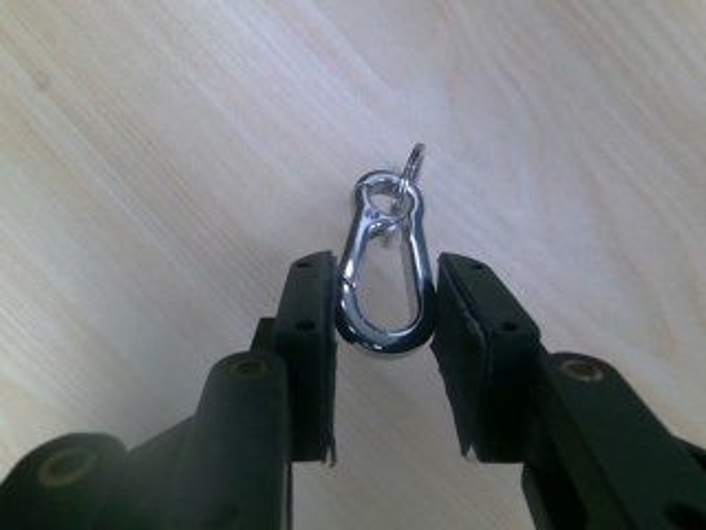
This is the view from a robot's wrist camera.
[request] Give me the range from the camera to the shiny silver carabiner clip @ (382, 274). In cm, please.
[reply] About 15.5 cm from the camera.
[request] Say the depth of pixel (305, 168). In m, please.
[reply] Close to 0.154 m.
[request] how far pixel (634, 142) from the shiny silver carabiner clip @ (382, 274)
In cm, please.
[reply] ~9.2 cm
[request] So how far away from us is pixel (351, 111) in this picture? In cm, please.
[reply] The camera is 15.3 cm from pixel (351, 111).
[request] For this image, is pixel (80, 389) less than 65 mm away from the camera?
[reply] no
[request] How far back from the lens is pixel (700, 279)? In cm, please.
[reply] The camera is 15.9 cm from pixel (700, 279).
